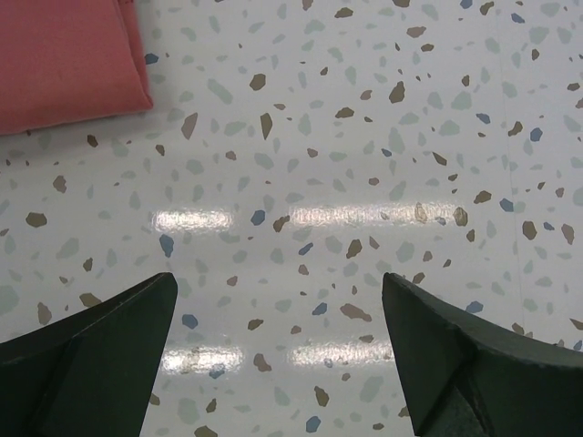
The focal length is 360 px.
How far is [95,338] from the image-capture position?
3.42 inches

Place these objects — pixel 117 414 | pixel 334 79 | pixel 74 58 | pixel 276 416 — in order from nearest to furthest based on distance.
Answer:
pixel 117 414, pixel 74 58, pixel 276 416, pixel 334 79

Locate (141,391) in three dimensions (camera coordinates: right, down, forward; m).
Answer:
(-0.050, 0.055, 0.114)

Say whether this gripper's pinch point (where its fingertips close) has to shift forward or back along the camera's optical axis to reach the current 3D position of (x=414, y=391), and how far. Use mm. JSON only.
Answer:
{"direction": "back", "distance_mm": 38}

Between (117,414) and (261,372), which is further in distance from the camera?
(261,372)

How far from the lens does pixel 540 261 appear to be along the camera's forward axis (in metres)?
0.35

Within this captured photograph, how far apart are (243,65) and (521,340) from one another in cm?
34.3

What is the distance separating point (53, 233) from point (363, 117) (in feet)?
1.03

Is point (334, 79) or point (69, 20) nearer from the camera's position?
point (69, 20)

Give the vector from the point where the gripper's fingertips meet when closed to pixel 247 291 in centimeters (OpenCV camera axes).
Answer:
(-3.8, 4.1, 18.2)

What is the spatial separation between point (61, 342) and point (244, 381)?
0.891 feet

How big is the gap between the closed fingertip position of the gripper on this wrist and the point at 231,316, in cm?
19.7

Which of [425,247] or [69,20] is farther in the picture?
[425,247]

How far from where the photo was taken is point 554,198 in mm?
353

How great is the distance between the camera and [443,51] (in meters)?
0.36

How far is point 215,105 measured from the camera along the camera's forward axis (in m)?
0.35

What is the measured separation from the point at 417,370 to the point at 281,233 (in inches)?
9.35

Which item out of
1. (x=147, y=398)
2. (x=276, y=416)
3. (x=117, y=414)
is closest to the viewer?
(x=117, y=414)

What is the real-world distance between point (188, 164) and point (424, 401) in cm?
29.6

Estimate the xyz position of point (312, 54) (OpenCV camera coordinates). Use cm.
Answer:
(1.6, -16.8, 35.6)

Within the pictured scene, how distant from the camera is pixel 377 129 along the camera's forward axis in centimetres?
35.1

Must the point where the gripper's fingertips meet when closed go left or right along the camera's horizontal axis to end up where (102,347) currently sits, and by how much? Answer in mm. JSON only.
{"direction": "left", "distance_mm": 42}

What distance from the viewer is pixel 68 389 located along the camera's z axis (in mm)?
77

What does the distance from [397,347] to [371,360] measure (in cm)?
22.0

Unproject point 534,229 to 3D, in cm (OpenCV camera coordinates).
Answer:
(23.5, 0.8, 34.9)

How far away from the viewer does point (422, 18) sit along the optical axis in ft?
1.20

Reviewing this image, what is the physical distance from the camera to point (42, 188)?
12.99 inches
